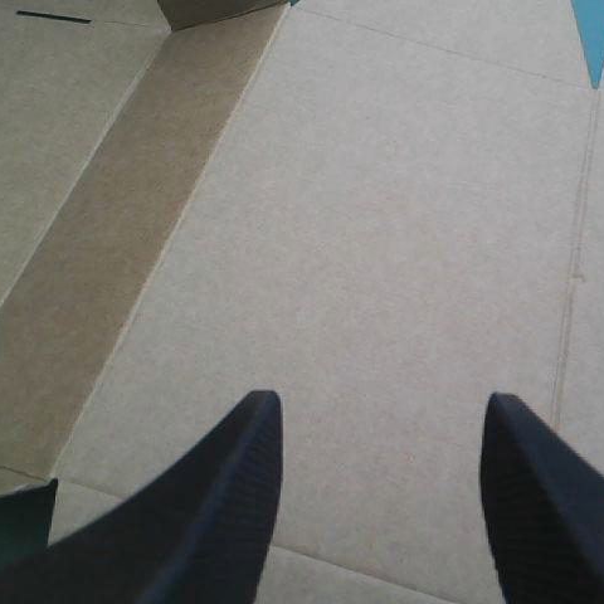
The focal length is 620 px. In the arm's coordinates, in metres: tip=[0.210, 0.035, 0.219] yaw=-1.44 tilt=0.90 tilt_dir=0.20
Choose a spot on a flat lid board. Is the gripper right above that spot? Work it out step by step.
Flat lid board: pixel (389, 214)
Going straight down, the gripper lands at: (402, 537)
Error right in the image ~ -0.006 m
Error up in the image ~ 0.152 m
Image right, in the arm's axes = (cos(yaw), sin(yaw)) = (cos(-1.44), sin(-1.44)) = (0.130, -0.991)
Image up, in the arm's axes = (-sin(yaw), cos(yaw)) = (0.991, 0.130)
Move = error right * image right + error up * image up = -0.006 * (0.130, -0.991) + 0.152 * (0.991, 0.130) = (0.150, 0.026) m
New position = tip + move = (0.210, 0.035) + (0.150, 0.026) = (0.360, 0.061) m
Distance to move = sqrt(0.150**2 + 0.026**2) = 0.152 m
Lined up (within 0.02 m)? 0.152 >= 0.02, so no
